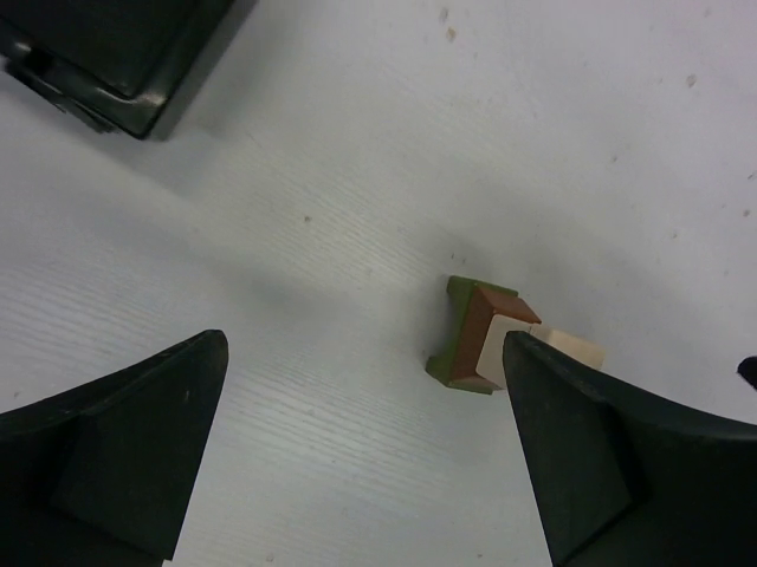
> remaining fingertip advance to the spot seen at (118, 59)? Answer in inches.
Approximately 2.7 inches.
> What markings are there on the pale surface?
Small dark specks and faint lines
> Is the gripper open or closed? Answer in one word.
Open
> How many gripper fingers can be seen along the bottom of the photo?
Two fingers
